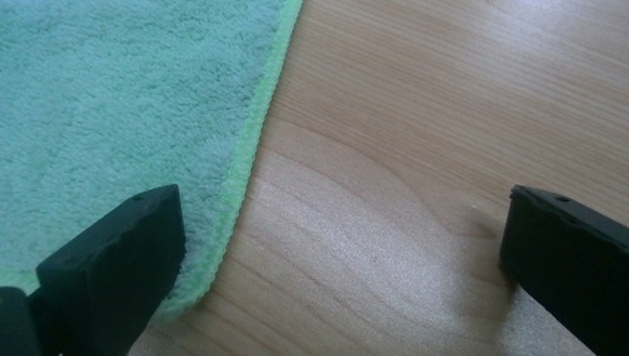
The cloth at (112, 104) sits 4.1 inches from the camera.
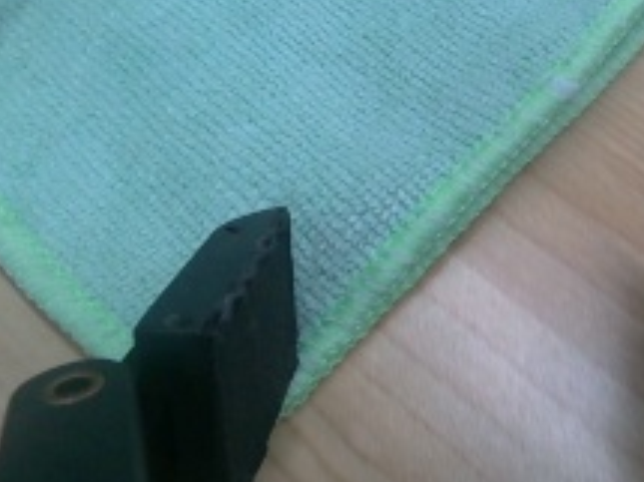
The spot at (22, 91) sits 5.0 inches from the camera.
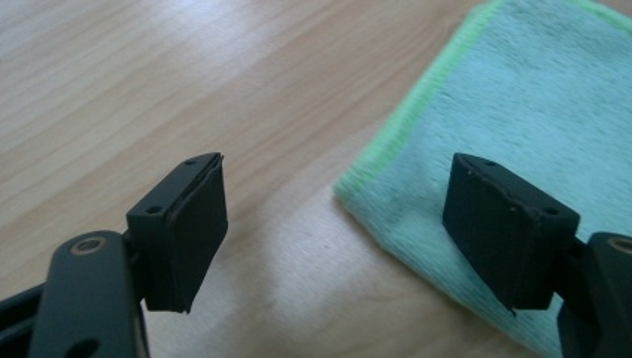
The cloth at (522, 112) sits 4.9 inches from the camera.
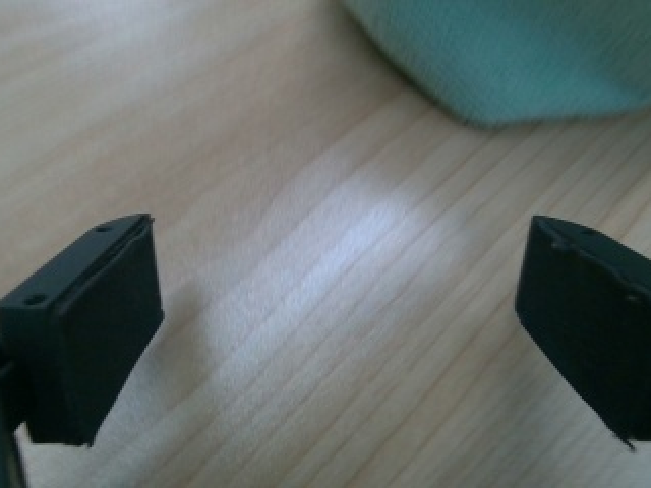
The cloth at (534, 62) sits 5.3 inches from the camera.
